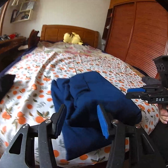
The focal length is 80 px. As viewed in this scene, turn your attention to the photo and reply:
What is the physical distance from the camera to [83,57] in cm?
87.6

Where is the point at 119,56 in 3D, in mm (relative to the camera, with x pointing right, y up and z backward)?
(685, 532, -1359)

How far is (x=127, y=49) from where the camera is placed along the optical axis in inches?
45.64

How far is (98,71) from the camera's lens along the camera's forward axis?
1.980ft

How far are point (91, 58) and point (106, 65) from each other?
0.235m

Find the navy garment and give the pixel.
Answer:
(91, 98)

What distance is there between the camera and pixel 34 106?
0.691 feet

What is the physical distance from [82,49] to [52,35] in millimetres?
848

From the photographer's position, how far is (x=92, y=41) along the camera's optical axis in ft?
6.151

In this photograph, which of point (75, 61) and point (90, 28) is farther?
point (90, 28)

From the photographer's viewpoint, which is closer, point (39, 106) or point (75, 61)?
point (39, 106)

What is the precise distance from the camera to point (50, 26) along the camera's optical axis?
1413mm

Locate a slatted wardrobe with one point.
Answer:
(141,38)

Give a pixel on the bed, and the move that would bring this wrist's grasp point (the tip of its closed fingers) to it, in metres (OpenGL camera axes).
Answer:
[34,80], offset (-0.221, 0.059, -0.187)

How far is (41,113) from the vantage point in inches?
7.72

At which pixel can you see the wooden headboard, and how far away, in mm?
(60, 32), 1546 mm

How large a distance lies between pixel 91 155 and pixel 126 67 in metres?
0.958

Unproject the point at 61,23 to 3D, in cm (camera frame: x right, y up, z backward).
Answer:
(-54.0, 151.3, -148.4)

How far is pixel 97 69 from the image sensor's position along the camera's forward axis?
2.114ft

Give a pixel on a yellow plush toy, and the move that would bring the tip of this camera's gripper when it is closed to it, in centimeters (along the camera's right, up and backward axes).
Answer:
(72,38), offset (-23.8, 104.9, -140.4)

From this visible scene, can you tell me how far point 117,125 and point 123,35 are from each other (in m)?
1.657

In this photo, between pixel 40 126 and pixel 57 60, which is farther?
pixel 57 60
